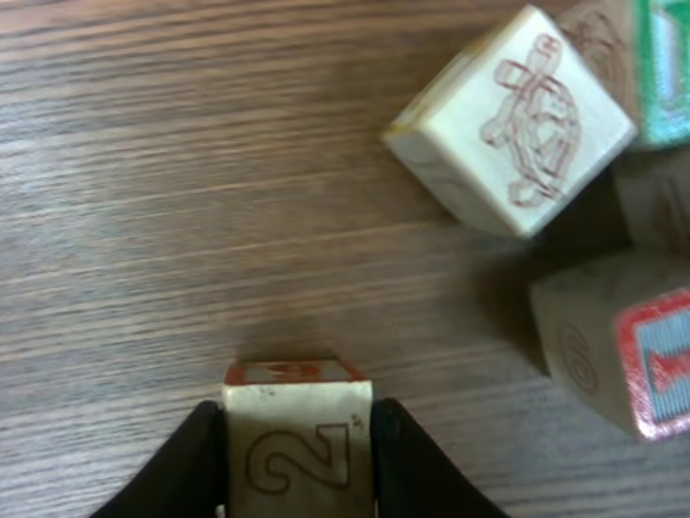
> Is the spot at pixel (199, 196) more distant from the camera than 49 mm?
Yep
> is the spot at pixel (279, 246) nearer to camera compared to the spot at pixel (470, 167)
Nope
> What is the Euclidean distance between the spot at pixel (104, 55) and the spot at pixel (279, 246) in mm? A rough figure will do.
60
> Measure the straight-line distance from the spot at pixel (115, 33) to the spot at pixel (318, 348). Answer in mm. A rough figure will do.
89
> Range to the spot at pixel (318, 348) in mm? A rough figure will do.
121
